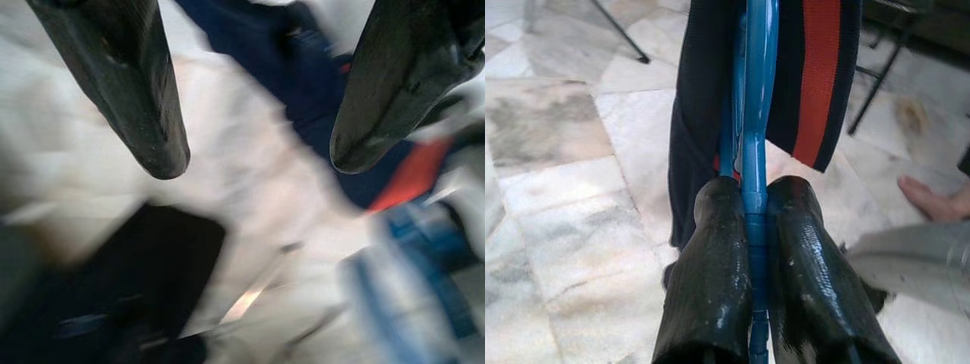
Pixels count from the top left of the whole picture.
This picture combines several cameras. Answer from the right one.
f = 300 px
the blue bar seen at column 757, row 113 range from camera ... 9.0 centimeters
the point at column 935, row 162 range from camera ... 93.8 centimeters
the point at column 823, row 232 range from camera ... 6.8 centimeters
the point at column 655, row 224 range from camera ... 79.1 centimeters
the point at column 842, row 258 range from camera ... 6.4 centimeters
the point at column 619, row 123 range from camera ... 90.6 centimeters
